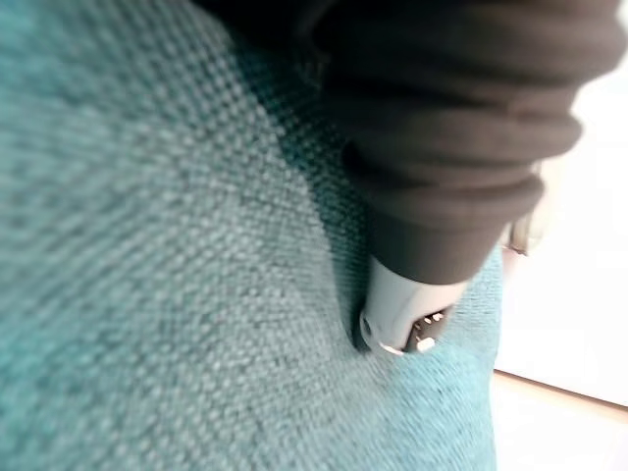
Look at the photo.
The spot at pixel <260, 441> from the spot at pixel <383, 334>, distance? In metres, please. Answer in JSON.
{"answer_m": 0.043}

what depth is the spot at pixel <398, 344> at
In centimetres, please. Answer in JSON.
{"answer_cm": 8.9}

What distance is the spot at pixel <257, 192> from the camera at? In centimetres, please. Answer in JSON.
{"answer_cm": 6.7}

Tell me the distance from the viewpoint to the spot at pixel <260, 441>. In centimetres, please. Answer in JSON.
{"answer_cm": 7.5}

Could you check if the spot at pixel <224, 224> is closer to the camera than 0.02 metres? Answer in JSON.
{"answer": false}

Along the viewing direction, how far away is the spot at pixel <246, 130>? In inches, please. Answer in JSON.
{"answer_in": 2.4}

